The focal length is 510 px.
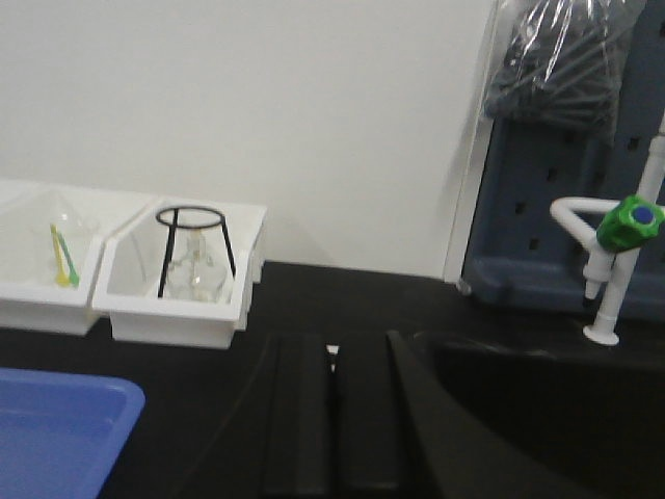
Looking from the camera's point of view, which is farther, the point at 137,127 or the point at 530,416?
the point at 137,127

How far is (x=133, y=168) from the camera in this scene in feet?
2.589

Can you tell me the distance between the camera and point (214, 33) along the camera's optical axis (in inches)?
28.50

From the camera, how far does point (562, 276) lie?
0.775 metres

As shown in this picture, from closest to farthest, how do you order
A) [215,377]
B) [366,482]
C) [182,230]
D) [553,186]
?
[366,482] → [215,377] → [182,230] → [553,186]

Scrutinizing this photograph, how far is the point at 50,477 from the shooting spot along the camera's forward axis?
39.9cm

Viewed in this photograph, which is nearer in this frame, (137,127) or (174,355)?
(174,355)

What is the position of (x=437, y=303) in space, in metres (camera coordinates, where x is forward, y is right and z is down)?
(0.752, 0.155, 0.101)

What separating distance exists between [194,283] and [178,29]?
0.362 meters

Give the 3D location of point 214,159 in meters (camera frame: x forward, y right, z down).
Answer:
(0.782, -0.178, -0.113)

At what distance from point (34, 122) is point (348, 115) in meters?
0.464

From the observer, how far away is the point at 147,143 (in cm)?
77.6

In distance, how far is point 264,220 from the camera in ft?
2.341

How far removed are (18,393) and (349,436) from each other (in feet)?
1.565

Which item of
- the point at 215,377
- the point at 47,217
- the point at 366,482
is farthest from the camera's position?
the point at 47,217

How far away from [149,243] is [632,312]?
2.218ft

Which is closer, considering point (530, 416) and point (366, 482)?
point (366, 482)

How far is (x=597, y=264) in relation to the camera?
50.2 cm

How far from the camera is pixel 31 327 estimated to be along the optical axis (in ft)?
1.888

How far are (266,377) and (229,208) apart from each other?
2.165ft

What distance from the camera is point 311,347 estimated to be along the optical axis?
0.108m

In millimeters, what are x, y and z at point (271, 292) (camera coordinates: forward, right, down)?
(731, -85, 83)

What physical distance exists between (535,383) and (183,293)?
1.475 feet
